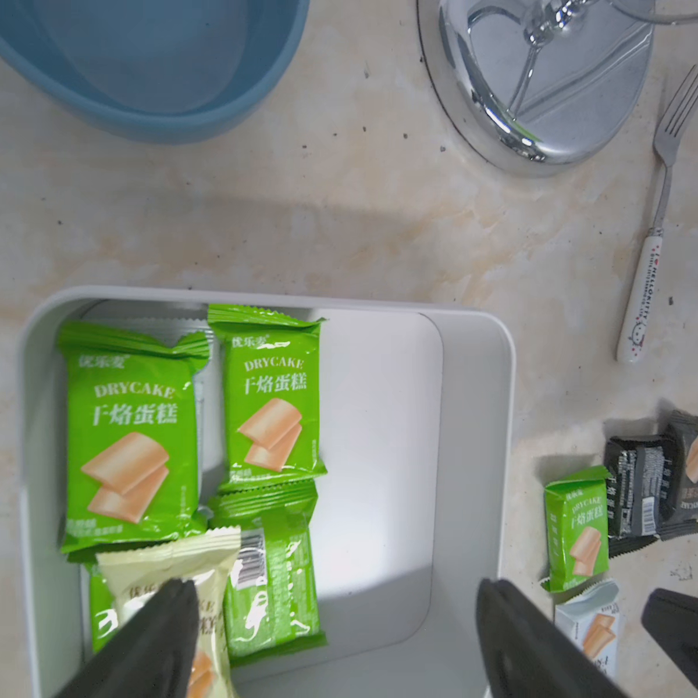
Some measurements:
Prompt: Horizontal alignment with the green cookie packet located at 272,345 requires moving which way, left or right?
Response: Left

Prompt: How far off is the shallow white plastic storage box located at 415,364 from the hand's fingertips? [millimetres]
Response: Roughly 140 mm

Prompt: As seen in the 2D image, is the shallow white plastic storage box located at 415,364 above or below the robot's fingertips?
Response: Above

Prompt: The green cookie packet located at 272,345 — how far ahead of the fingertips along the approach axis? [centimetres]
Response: Roughly 8.8 cm

